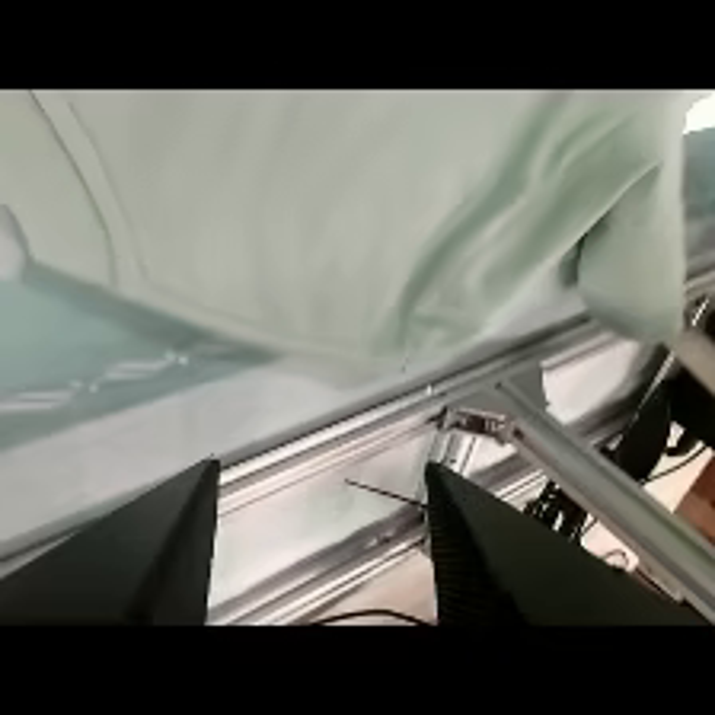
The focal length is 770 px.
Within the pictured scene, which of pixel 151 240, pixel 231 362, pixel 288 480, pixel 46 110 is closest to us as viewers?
pixel 46 110

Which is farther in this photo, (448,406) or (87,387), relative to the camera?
(448,406)

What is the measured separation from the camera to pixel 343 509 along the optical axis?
1.469ft

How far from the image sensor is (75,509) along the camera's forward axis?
12.15 inches

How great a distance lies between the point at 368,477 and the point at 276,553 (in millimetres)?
68

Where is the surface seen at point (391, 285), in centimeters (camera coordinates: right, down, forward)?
(2.6, -3.8, 34.6)

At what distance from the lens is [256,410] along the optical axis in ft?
1.117

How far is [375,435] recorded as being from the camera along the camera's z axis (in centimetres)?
41.5

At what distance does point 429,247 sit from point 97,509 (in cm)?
18.3

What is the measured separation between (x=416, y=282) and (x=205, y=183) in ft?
0.432

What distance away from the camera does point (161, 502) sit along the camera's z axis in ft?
0.328

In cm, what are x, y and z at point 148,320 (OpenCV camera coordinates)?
(-6.6, -1.7, 27.3)

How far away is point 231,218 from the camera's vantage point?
10.58 inches

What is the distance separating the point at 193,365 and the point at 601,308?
10.68 inches

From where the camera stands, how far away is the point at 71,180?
225 millimetres

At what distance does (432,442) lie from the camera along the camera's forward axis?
46.2 centimetres

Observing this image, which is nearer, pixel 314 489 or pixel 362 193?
pixel 362 193

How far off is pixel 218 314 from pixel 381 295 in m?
0.086

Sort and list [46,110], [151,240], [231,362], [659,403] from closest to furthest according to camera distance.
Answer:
[46,110]
[151,240]
[231,362]
[659,403]

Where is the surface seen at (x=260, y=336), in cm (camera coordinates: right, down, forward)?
(-3.0, -1.3, 31.4)

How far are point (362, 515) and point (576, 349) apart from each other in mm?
178

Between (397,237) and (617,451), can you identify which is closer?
(397,237)

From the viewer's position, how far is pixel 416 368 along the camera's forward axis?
40.1cm
